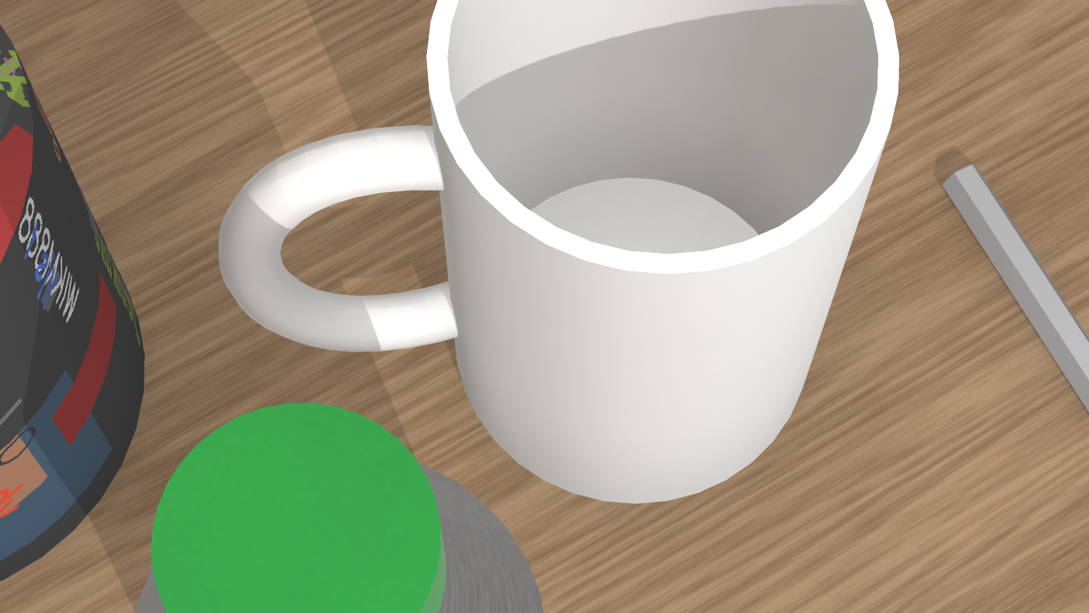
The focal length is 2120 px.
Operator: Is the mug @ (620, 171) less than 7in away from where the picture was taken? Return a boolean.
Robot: false
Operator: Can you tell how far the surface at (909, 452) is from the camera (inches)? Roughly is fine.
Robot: Maybe 16in.
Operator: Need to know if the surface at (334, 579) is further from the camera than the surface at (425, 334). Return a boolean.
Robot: false
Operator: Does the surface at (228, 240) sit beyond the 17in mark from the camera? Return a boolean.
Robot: false
